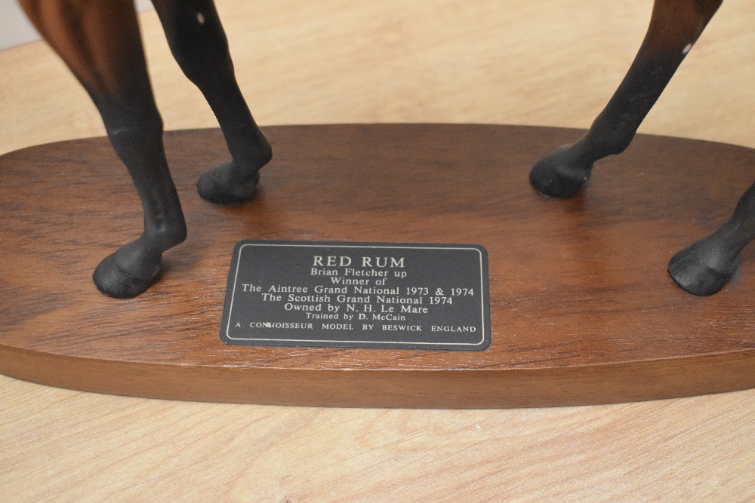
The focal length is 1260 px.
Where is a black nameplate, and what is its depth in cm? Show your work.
Pixel: (356, 295)
Edge pixels: (227, 295), (488, 297)
Apparent span = sqrt((488 - 227)^2 + (297 - 295)^2) = 261 px
Physical span ≈ 7.5 cm
Distance from the camera = focal length * physical span / apparent span = 1260 * 7.5 / 261 = 36.2 cm
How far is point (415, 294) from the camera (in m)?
0.362
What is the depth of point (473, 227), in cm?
37.6
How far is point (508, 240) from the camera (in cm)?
37.3
